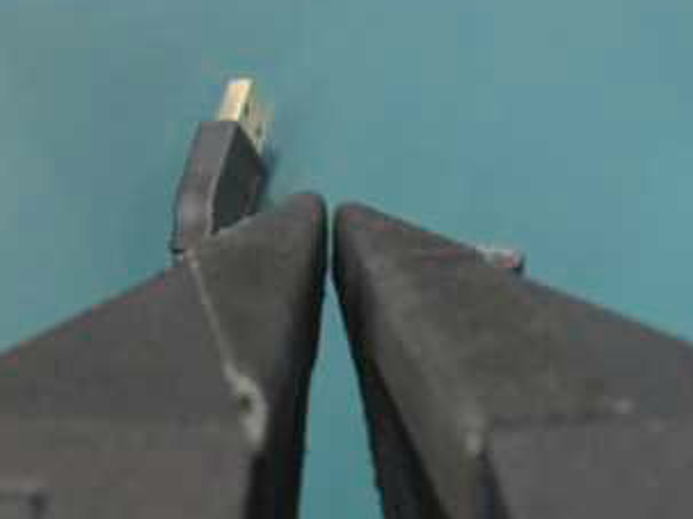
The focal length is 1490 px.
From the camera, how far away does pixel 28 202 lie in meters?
0.274

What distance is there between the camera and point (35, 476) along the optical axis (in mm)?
86

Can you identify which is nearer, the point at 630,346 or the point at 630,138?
the point at 630,346

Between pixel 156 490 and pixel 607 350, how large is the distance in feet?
0.124

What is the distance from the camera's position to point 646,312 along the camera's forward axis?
4.50 inches

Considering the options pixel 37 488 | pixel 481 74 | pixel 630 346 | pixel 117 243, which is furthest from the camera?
pixel 481 74

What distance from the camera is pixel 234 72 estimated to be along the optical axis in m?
0.307

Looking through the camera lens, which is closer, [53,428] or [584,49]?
[53,428]

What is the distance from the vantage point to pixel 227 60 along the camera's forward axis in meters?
0.308

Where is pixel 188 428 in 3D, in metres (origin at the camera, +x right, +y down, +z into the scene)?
(-0.010, 0.011, 0.093)

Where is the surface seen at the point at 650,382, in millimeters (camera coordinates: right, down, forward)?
(20, 8, 101)

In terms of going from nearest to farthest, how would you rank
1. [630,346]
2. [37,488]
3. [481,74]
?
[37,488]
[630,346]
[481,74]

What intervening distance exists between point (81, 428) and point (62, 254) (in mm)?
181

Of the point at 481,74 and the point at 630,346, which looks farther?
the point at 481,74

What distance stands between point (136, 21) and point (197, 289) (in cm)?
19.9

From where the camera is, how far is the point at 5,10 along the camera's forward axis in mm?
301

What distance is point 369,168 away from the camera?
301mm

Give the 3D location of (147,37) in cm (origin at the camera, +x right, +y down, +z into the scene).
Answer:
(-4.1, -4.6, 30.6)

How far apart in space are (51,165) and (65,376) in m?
0.186

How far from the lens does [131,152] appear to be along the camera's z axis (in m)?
0.288

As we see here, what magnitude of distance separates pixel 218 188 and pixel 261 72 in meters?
0.041

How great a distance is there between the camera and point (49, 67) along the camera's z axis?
0.295 meters
